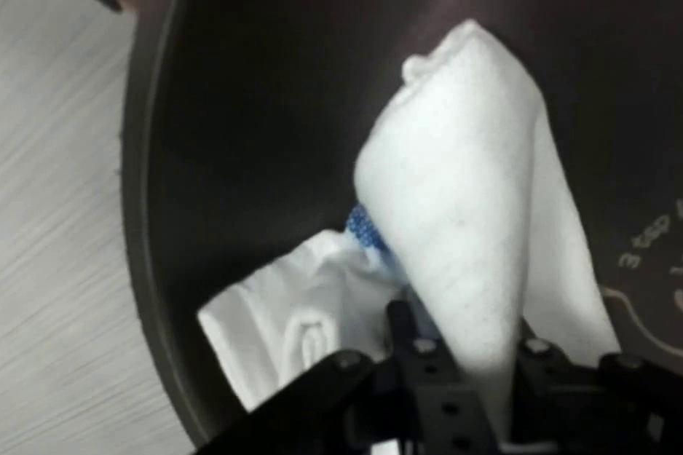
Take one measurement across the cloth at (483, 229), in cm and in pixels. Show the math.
True span: about 5.0 cm
Endpoints: (408, 274), (565, 182)
Span in pixels = sqrt((565 - 408)^2 + (274 - 182)^2) = 182 px
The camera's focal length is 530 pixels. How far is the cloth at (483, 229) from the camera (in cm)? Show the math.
Distance = focal length * true span / span in pixels = 530 * 5.0 / 182 = 14.6 cm
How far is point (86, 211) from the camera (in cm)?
19.7
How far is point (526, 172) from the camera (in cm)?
13.6
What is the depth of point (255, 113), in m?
0.139
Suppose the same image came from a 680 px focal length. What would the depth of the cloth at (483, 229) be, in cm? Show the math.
Distance = focal length * true span / span in pixels = 680 * 5.0 / 182 = 18.7 cm
